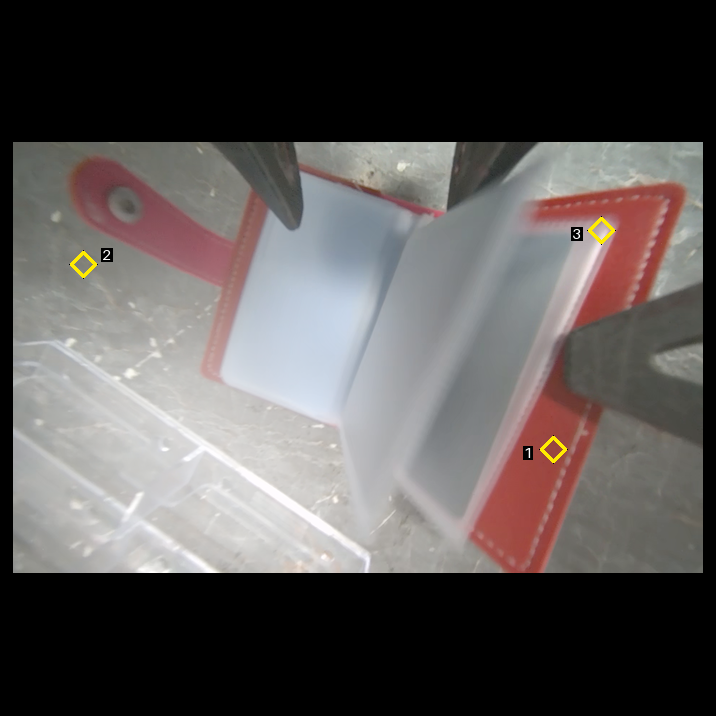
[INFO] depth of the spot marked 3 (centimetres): 6.7
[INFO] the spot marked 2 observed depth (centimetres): 12.7
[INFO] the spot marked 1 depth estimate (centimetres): 6.5
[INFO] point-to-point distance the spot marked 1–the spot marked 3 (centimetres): 5.8
